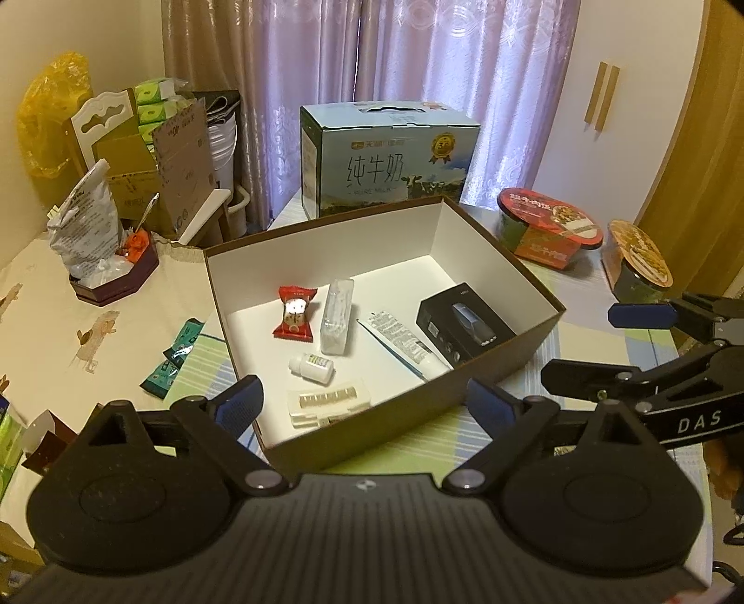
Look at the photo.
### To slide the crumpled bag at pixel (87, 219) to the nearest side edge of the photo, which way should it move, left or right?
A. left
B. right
A.

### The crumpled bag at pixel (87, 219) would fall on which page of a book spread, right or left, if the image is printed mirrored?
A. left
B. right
B.

